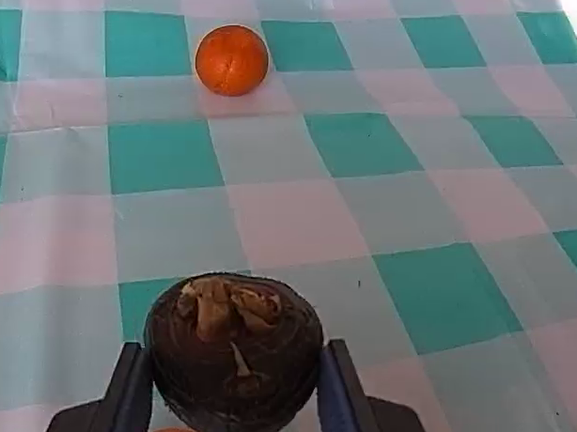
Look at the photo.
Suppose someone insists the dark brown taro root is not farther from the camera than the small orange fruit near column 231, row 64. Are they wrong or right?
Answer:
right
Suppose the dark brown taro root and the small orange fruit near column 231, row 64 traded spots. Would the dark brown taro root then be farther from the camera than the small orange fruit near column 231, row 64?
Answer:
yes
